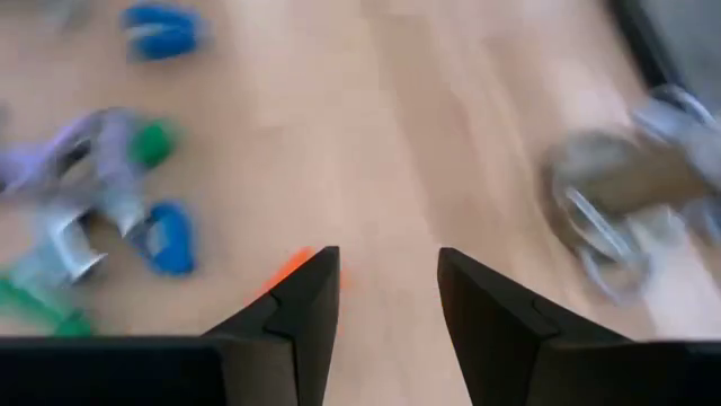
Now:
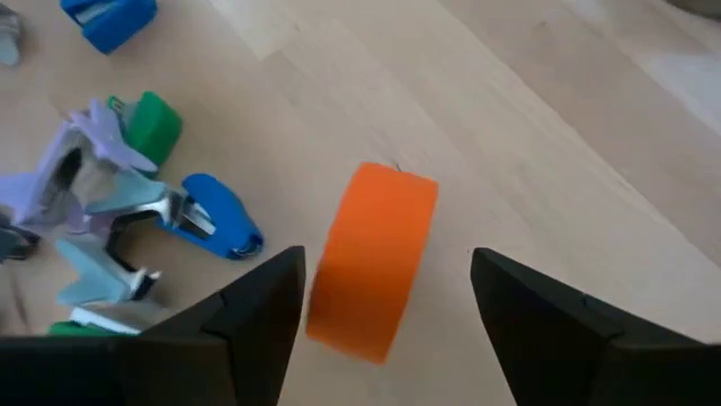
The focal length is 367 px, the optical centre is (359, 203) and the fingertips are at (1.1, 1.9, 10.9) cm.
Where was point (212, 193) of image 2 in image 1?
[170, 221]
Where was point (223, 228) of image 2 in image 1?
[168, 253]
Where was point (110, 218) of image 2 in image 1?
[85, 205]
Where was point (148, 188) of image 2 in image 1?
[122, 202]
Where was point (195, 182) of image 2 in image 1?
[163, 209]
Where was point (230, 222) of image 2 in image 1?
[175, 250]
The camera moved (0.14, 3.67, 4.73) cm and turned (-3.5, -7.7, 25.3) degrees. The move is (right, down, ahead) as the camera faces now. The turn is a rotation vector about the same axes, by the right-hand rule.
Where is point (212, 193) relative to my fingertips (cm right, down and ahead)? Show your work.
In image 1: (170, 221)
Lens distortion: small
Without the rotation = (170, 221) rotated by (3.5, 7.7, -25.3) degrees = (247, 263)
Parallax in y = 263 - 193 = 70 px
Pixels from centre = 263 - 203 = 60 px
Depth = (focal length × move down - pixels from centre × move ahead) / parallax = (367 × 3.67 - 60 × 4.73) / 70 = (1346.89 - 283.8) / 70 = 1063.09 / 70 = 15.2 cm
Right of the camera = (x - centre x) × depth / focal length = (212 - 359) × 15.2 / 367 = -6.1 cm
Down from the camera = (y - centre y) × depth / focal length = (193 - 203) × 15.2 / 367 = -0.4 cm
Offset = (right, down, depth) - fingertips = (-6.1, -0.4, 15.2) - (1.1, 1.9, 10.9) = (-7.2, -2.3, 4.3) cm
Between the fingers? no
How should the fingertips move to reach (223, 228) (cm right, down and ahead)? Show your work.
In image 1: (168, 253)
Lens distortion: small
Without the rotation = (168, 253) rotated by (3.5, 7.7, -25.3) degrees = (259, 290)
Parallax in y = 290 - 228 = 62 px
Pixels from centre = 290 - 203 = 87 px
Depth = (focal length × move down - pixels from centre × move ahead) / parallax = (367 × 3.67 - 87 × 4.73) / 62 = (1346.89 - 411.51) / 62 = 935.38 / 62 = 15.1 cm
Right of the camera = (x - centre x) × depth / focal length = (223 - 359) × 15.1 / 367 = -5.6 cm
Down from the camera = (y - centre y) × depth / focal length = (228 - 203) × 15.1 / 367 = 1.0 cm
Offset = (right, down, depth) - fingertips = (-5.6, 1.0, 15.1) - (1.1, 1.9, 10.9) = (-6.7, -0.9, 4.2) cm
Between the fingers? no
